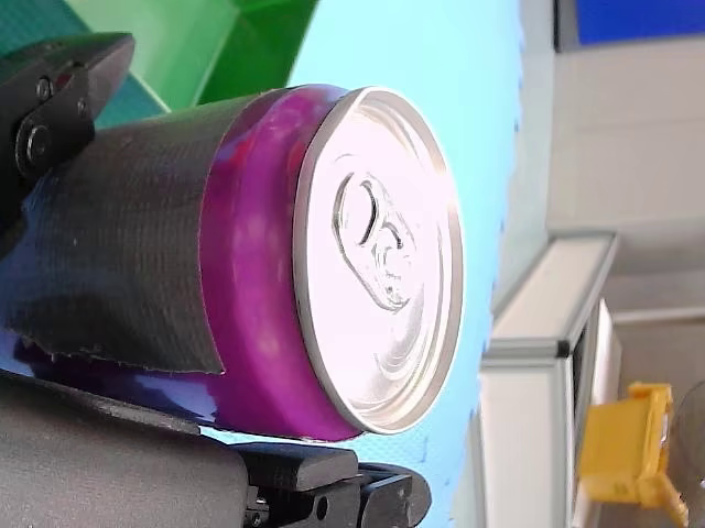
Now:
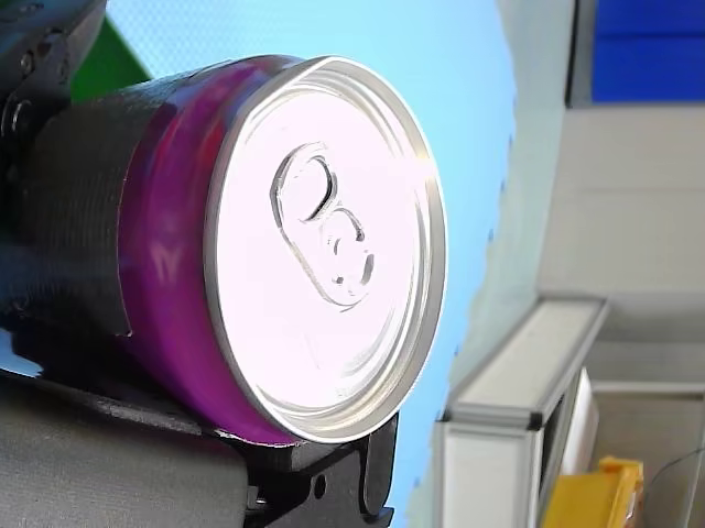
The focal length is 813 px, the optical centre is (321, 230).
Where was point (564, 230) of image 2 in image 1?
[567, 170]
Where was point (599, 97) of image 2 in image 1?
[587, 39]
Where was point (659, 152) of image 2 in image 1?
[650, 87]
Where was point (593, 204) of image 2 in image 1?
[592, 142]
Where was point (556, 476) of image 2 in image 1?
[588, 404]
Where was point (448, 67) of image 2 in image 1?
out of view
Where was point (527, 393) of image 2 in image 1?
[551, 324]
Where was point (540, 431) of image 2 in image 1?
[568, 359]
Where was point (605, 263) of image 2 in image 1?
[610, 197]
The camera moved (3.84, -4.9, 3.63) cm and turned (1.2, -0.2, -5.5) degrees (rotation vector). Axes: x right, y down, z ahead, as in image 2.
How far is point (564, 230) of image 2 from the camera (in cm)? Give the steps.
Match in image 1: (567, 170)
Lens distortion: too large to triangulate
Depth: about 175.9 cm
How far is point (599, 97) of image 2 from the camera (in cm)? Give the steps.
Match in image 1: (587, 39)
Lens distortion: too large to triangulate
Depth: about 185.5 cm
